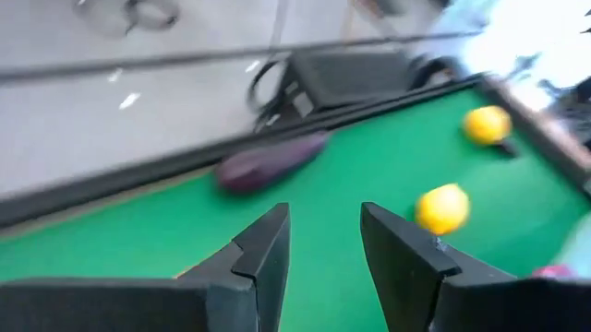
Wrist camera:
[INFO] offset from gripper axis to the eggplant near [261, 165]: Left 4.7 cm and down 4.4 cm.
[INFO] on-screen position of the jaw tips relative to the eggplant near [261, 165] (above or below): Below.
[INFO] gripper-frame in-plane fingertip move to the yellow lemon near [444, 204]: Right 16.0 cm and down 10.2 cm.
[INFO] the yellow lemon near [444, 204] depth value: 34.8 cm.
